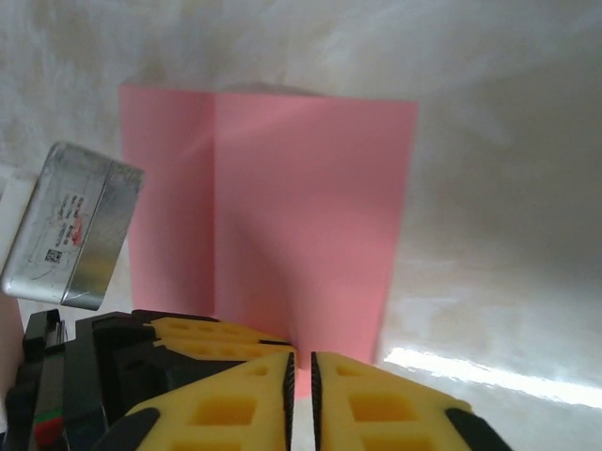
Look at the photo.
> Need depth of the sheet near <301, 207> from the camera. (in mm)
150
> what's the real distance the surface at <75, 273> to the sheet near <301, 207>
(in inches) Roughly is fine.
3
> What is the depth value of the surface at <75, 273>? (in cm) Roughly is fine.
10
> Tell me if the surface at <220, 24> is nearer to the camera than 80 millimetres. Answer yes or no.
No
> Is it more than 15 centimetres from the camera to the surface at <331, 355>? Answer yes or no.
No
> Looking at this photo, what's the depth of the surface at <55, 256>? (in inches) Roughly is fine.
4
